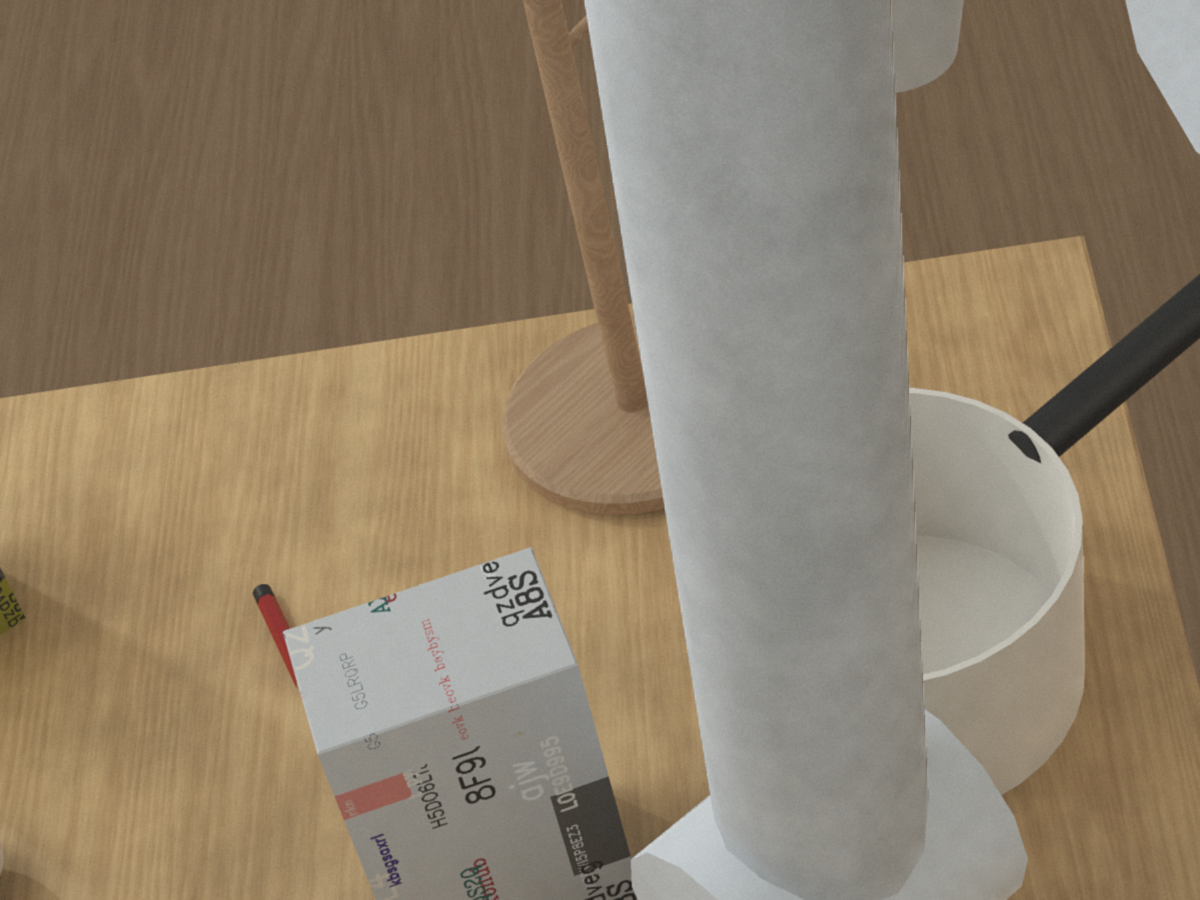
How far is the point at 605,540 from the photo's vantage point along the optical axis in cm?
124.6

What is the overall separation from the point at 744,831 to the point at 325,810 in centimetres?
31.0

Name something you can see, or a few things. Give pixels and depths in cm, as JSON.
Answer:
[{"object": "box", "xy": [463, 741], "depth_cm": 99.3}]

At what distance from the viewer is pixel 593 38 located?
66.6 cm

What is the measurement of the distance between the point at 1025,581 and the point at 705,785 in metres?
0.176

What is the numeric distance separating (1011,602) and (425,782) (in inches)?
12.18

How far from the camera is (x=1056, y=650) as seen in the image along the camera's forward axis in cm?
107.0

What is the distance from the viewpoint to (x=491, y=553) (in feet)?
4.110

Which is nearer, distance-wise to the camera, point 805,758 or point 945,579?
point 805,758

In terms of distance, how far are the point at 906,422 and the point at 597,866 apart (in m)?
0.356

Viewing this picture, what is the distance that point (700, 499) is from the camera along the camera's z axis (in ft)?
2.521

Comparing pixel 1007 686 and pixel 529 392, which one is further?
pixel 529 392

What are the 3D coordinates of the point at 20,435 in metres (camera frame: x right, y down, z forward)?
(-0.306, -0.008, 1.371)

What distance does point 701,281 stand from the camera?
0.693 m

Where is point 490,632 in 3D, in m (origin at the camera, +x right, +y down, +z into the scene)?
(-0.042, 0.070, 1.002)

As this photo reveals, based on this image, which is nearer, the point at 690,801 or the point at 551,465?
the point at 690,801

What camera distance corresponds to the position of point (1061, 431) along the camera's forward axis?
111.7cm

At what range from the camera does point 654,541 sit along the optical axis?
48.82 inches
